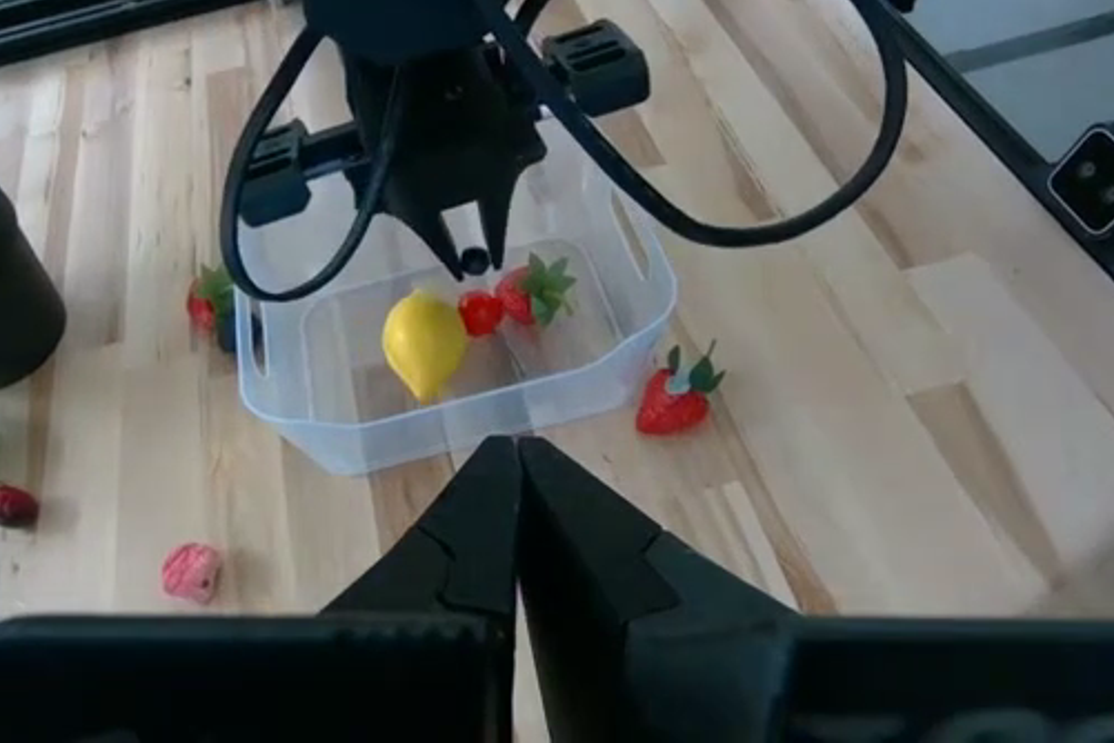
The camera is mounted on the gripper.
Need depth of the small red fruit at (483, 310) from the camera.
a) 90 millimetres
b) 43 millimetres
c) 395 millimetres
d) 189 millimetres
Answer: c) 395 millimetres
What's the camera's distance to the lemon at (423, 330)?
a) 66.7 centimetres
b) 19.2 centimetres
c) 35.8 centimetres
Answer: c) 35.8 centimetres
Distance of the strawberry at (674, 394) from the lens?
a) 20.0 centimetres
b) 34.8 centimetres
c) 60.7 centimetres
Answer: b) 34.8 centimetres
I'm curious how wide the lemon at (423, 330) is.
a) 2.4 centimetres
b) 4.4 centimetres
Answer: b) 4.4 centimetres
